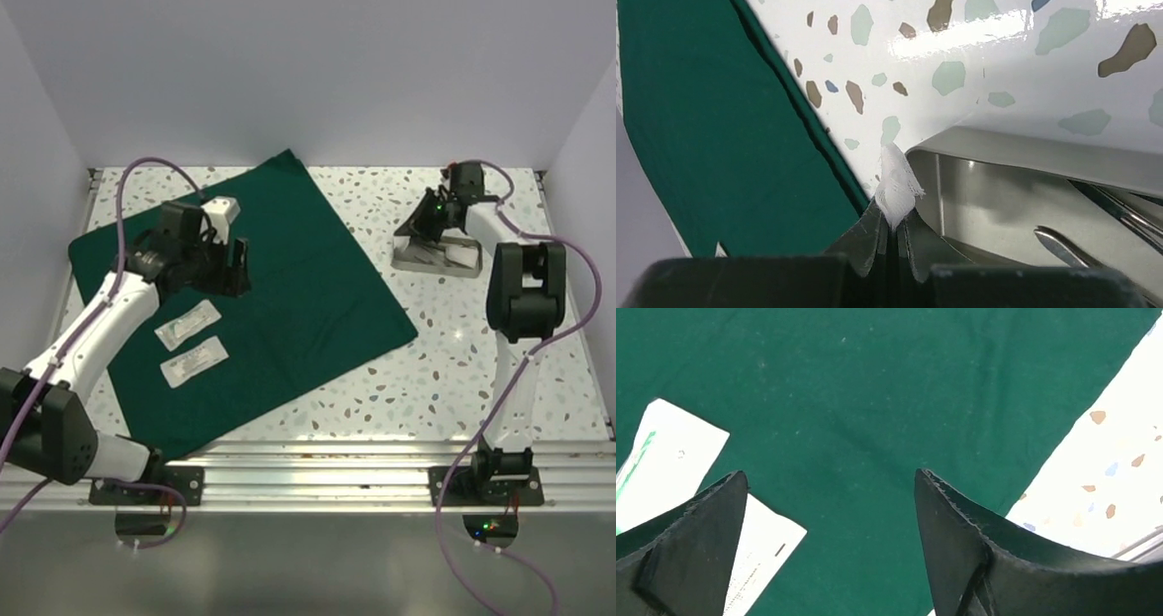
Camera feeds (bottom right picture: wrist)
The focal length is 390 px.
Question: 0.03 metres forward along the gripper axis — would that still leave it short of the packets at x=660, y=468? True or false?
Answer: True.

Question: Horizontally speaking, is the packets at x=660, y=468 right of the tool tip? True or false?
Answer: False.

